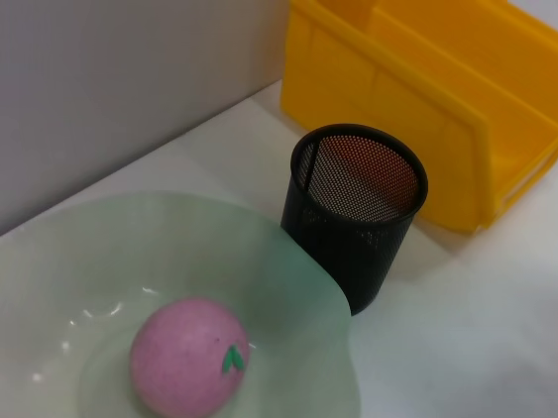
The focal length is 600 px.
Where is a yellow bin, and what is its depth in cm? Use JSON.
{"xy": [468, 79], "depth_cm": 52.2}
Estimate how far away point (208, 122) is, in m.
0.512
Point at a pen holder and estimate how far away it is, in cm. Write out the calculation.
Location: (358, 187)
Opposite edges: (316, 259), (381, 132)
Size in the image = sqrt((381 - 316)^2 + (259 - 132)^2) = 143 px
True size ≈ 9.2 cm
Depth = focal length * true size / size in the image = 600 * 9.2 / 143 = 38.6 cm
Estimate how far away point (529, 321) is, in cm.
44.3
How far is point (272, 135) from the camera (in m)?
0.517
